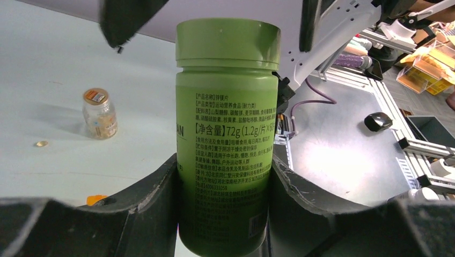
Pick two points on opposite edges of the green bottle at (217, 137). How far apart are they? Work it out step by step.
True size ≈ 4.6 cm
Opposite edges: (176, 135), (274, 140)
Size in the image = sqrt((274 - 176)^2 + (140 - 135)^2) = 98 px
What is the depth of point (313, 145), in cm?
58.1
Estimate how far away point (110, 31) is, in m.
0.11
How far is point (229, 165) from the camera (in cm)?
10.0
